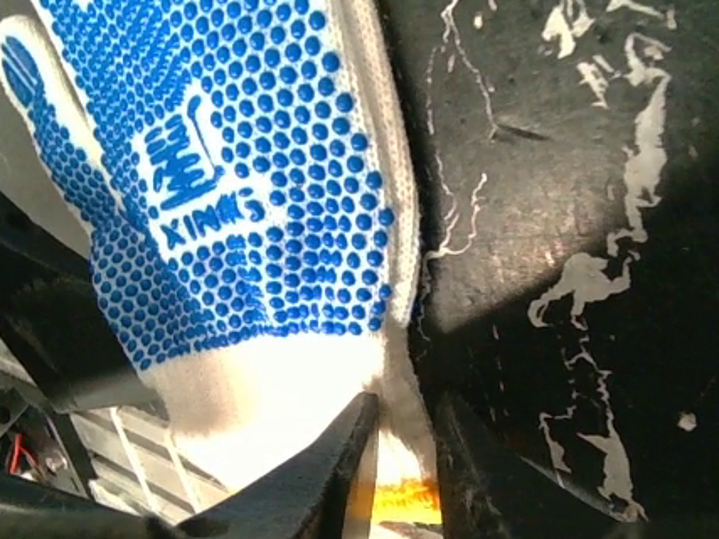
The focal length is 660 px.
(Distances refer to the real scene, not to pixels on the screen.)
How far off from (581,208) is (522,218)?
0.46 inches

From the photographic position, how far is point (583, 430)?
12.4cm

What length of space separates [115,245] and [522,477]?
0.14 meters

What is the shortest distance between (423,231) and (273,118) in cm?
3.9

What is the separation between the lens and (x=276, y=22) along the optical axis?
0.436 ft

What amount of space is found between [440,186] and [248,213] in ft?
0.16

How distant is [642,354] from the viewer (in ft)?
0.36

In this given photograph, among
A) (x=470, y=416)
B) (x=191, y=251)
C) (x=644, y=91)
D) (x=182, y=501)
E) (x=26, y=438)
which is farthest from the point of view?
(x=26, y=438)

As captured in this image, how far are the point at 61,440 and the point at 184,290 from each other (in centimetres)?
23.3

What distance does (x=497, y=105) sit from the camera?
0.11 m

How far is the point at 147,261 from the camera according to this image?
0.608 feet

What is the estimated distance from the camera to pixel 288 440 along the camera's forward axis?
0.17 meters

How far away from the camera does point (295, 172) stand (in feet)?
0.47

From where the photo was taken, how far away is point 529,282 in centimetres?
12.1

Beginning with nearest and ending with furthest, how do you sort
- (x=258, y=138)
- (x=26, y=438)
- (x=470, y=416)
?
(x=470, y=416)
(x=258, y=138)
(x=26, y=438)

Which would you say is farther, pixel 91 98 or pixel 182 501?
pixel 182 501

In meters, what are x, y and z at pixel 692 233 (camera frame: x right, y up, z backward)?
(0.050, 0.006, -0.096)

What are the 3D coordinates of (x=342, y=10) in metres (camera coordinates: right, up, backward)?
(-0.003, 0.046, -0.123)

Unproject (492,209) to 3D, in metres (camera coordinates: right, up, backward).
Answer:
(0.024, 0.011, -0.121)

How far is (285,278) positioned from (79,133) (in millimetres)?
83

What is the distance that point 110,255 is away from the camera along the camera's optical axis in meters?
0.20

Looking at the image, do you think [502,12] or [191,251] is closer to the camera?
[502,12]
